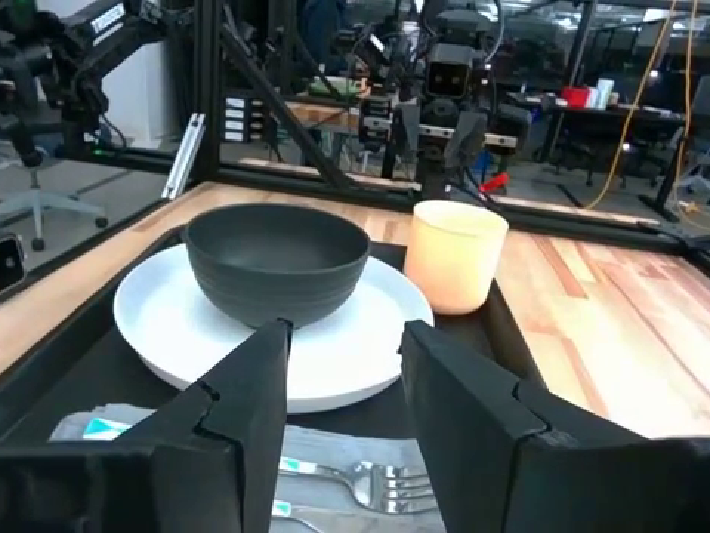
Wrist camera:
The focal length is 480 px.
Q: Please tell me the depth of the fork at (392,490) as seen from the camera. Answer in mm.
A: Approx. 271 millimeters
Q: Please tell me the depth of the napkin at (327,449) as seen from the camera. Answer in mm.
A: Approx. 294 millimeters
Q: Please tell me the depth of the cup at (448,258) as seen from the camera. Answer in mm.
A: Approx. 432 millimeters
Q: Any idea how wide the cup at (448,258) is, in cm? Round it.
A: Approx. 8 centimeters
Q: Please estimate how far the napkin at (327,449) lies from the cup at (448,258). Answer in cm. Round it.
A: Approx. 21 centimeters
